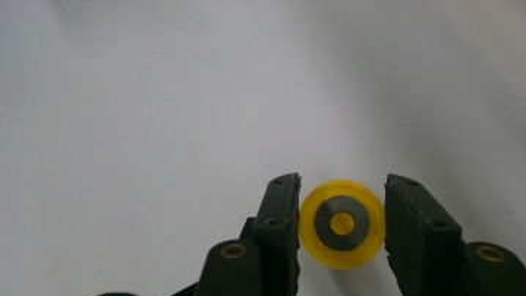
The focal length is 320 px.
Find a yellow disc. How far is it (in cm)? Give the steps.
Position in the image: (337, 260)
Opposite edges: (342, 180), (342, 268)
Apparent span = 268 - 180 = 88 px
Real span ≈ 2.5 cm
Depth = focal length * real span / apparent span = 320 * 2.5 / 88 = 9.1 cm
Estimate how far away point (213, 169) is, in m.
0.149
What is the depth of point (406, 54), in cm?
16.2
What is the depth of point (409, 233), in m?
0.076
